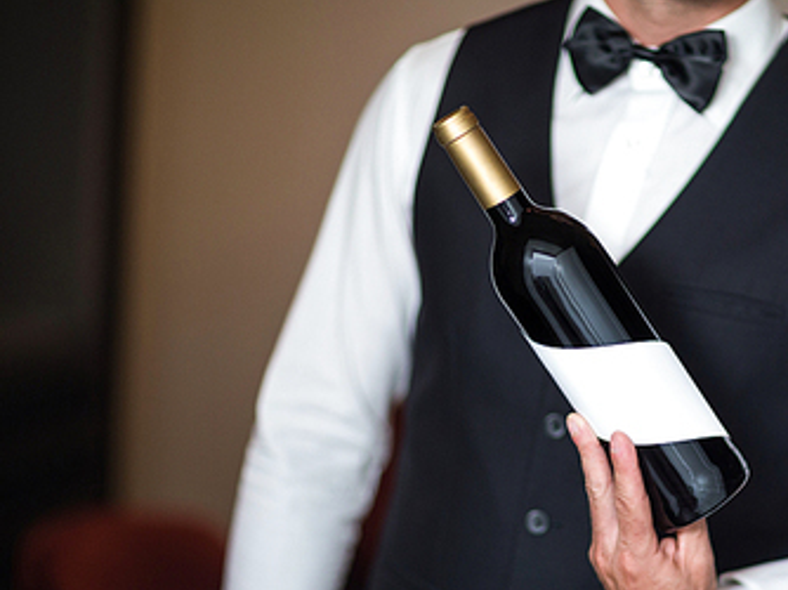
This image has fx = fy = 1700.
Say which is more distant from the camera: the wine bottle near (595, 338) or the black bow tie near (673, 57). -> the black bow tie
Where along the depth axis is the spot at (628, 510), counting from the camera? -> Roughly 3.4 ft.
From where this photo was taken, how far away is the spot at (699, 164)? -> 4.2 ft or so.
the depth at the spot at (336, 463)? -> Around 4.4 ft.
